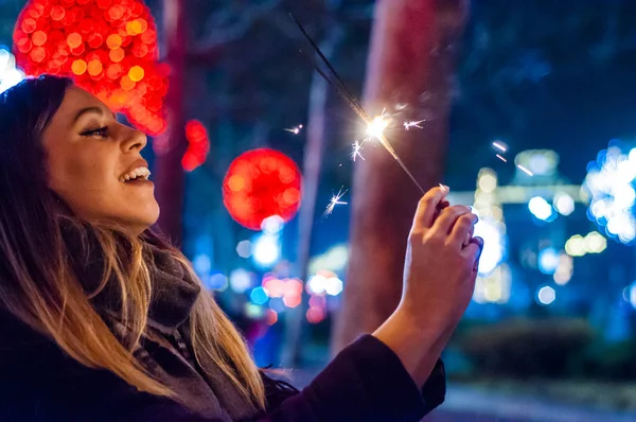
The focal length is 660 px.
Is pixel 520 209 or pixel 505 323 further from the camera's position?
pixel 520 209

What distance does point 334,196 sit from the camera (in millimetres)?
2445

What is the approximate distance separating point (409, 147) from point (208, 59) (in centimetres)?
452

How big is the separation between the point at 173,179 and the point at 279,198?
2.87 metres

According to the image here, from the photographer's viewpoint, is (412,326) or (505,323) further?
(505,323)

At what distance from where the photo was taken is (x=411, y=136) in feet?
9.94

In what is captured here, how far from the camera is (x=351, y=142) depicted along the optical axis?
2650mm

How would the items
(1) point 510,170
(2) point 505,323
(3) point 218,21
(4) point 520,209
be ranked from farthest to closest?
(4) point 520,209, (1) point 510,170, (2) point 505,323, (3) point 218,21

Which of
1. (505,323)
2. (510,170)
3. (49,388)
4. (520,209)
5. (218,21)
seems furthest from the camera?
(520,209)

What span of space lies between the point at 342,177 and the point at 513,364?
4759 millimetres

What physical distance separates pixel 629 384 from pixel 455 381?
2867 mm

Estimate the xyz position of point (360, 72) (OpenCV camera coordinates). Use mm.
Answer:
(723, -2330, 11156)

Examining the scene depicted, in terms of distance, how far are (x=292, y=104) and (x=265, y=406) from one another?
13613 mm

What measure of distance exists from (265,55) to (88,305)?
10464 mm

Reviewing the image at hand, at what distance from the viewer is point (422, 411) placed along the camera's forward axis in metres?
1.51

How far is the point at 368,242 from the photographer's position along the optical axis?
3369 millimetres

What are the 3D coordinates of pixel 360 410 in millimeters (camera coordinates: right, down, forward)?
(92, 428, 1420)

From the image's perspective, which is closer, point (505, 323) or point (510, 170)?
point (505, 323)

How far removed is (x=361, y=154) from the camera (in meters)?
3.28

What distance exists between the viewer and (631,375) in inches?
444

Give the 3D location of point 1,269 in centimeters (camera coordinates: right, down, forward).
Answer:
(-74, 14, 155)

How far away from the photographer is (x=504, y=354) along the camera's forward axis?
11.9 m

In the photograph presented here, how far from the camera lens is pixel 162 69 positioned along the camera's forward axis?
502 cm
